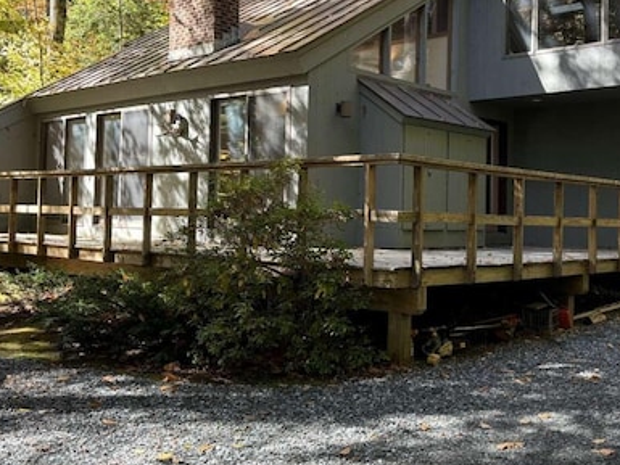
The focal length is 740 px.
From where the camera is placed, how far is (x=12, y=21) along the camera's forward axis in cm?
1420

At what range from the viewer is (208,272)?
6.19 m

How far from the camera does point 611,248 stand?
1181 cm

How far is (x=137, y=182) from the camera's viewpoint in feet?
40.1

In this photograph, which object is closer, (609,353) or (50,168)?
(609,353)

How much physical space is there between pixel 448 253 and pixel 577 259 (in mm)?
1482

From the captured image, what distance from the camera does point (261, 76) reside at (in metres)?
10.0

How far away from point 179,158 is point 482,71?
5091mm

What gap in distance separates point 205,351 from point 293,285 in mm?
974

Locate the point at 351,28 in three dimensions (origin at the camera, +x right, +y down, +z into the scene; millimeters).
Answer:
(566, -2783, 9868)

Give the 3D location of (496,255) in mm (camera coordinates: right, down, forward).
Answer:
(2279, 278, 8864)

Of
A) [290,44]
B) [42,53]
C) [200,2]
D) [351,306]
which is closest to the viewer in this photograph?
[351,306]

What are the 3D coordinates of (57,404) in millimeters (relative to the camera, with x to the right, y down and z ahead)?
(-1722, 1174, 5374)

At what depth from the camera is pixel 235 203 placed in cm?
632

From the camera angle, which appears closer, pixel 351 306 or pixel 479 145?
pixel 351 306

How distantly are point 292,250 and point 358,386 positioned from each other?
4.05ft

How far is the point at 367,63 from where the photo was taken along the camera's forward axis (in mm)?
10310

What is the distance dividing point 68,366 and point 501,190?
8010 millimetres

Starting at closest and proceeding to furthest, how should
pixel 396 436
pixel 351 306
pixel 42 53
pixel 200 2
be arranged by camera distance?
pixel 396 436 → pixel 351 306 → pixel 200 2 → pixel 42 53

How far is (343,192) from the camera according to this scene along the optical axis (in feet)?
32.0

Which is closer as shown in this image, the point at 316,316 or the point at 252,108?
the point at 316,316

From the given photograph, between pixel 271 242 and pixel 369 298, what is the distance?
3.08ft

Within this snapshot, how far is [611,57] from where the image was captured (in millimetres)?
10679
